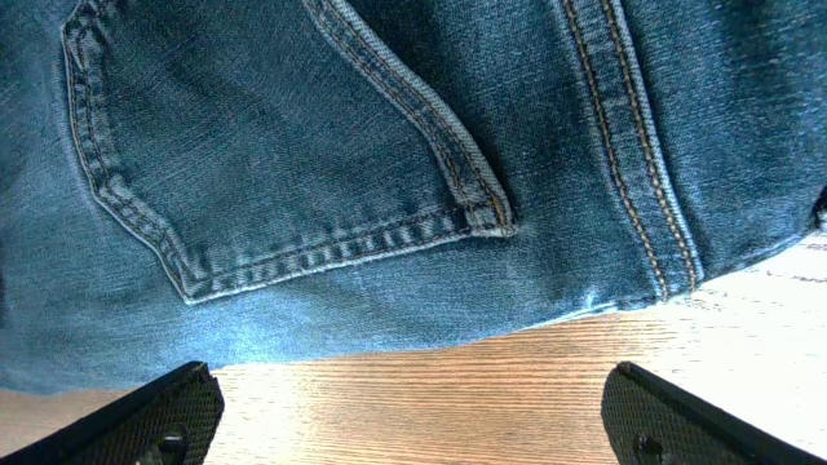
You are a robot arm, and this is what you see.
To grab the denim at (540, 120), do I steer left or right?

Right

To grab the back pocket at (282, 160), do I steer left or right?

Left

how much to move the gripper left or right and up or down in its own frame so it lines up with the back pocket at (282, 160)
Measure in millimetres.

Left 47 millimetres, up 31 millimetres

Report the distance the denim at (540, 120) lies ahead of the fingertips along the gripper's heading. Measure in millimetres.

46 millimetres

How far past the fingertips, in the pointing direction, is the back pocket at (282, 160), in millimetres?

77 millimetres

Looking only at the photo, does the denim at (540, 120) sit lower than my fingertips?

No

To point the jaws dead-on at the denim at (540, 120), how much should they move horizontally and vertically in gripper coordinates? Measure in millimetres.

Right 36 millimetres, up 51 millimetres

